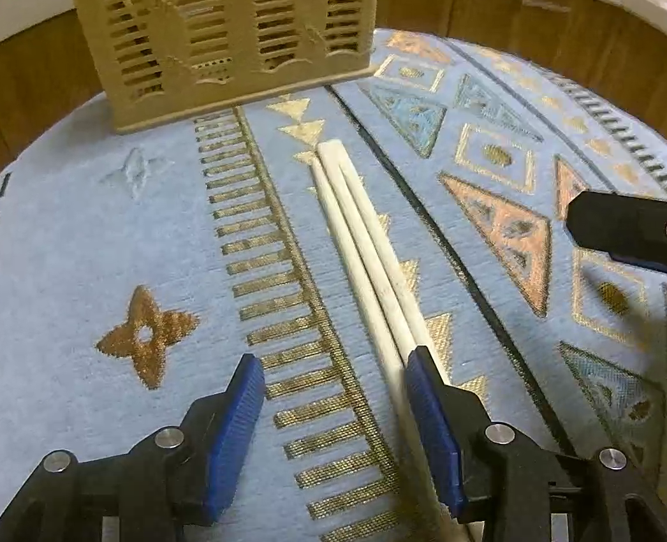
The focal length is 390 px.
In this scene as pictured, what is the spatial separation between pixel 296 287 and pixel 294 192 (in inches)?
2.08

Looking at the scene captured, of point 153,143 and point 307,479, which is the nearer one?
point 307,479

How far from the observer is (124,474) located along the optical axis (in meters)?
0.066

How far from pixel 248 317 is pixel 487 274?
99 mm

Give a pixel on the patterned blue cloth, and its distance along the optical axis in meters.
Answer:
(82,251), 0.161 meters

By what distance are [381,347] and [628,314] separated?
12.2cm

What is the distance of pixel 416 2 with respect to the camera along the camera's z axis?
420mm

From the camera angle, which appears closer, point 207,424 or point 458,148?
point 207,424

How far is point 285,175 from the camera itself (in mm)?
189

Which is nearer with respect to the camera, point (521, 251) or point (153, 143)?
point (521, 251)

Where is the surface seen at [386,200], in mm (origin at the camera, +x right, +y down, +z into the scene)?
(24, -33, 180)

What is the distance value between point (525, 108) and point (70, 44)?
42.5 cm

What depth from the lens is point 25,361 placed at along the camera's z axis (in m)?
0.128

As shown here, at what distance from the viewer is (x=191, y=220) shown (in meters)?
0.172

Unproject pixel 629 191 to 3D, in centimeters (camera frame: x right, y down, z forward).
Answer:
(19.0, -5.0, 19.6)

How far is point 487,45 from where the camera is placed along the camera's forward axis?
520 mm

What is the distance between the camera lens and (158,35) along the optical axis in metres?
0.174

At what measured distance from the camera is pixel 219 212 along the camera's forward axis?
176 millimetres
